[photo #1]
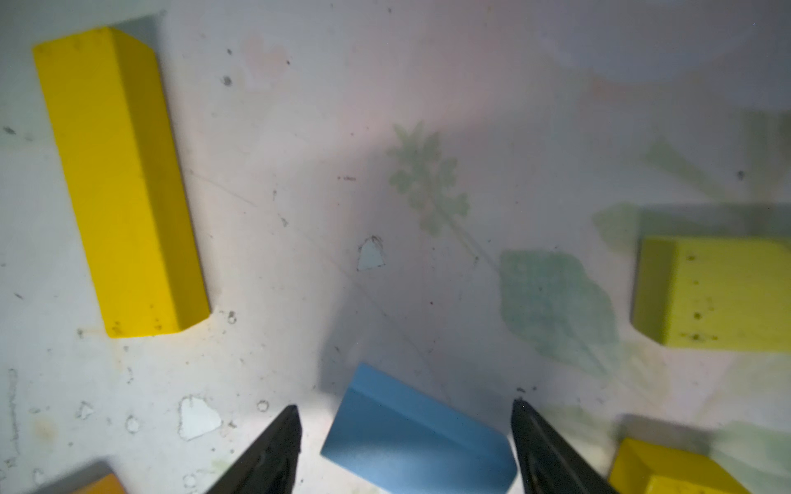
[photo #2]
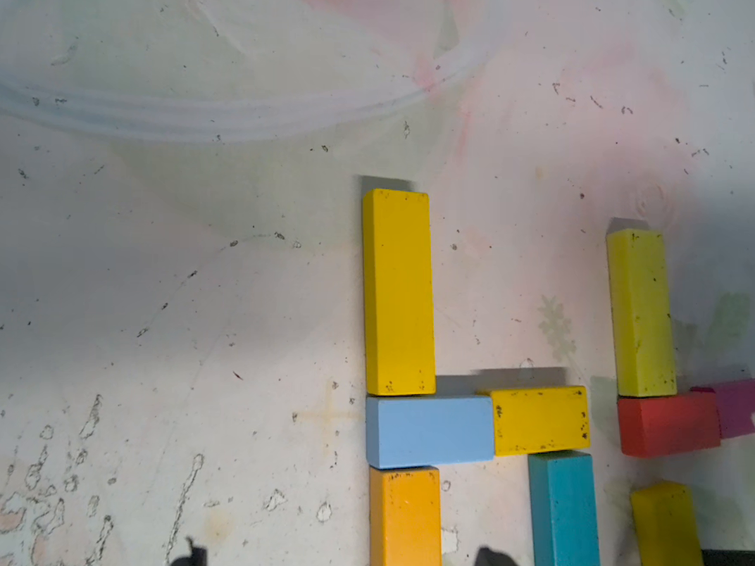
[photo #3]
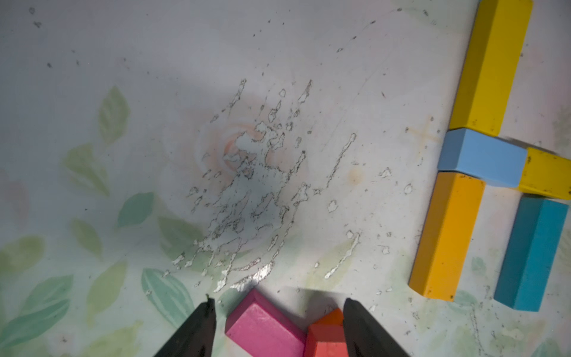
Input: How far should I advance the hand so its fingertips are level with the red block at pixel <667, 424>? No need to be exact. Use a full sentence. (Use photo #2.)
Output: Along where the gripper points, the separation between its tips and the red block at pixel <667, 424> is 5 inches.
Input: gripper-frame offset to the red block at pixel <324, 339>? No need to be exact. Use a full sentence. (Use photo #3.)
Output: The fingertips will meet the red block at pixel <324, 339> after a gripper-frame move of 1 inch right, 2 inches down and 0 inches forward.
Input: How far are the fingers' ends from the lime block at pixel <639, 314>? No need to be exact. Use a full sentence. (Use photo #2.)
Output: The lime block at pixel <639, 314> is located 9 inches from the end effector's fingertips.
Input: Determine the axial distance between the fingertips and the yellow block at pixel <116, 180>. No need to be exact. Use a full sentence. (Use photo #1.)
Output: The along-axis distance from the fingertips to the yellow block at pixel <116, 180> works out to 1 inch.
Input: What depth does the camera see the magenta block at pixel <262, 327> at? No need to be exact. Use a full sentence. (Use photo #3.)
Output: The z-distance from the camera to the magenta block at pixel <262, 327> is 5 inches.
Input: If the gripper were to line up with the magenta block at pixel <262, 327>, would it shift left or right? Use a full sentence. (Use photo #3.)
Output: Compared with the jaws, the magenta block at pixel <262, 327> is off to the left.
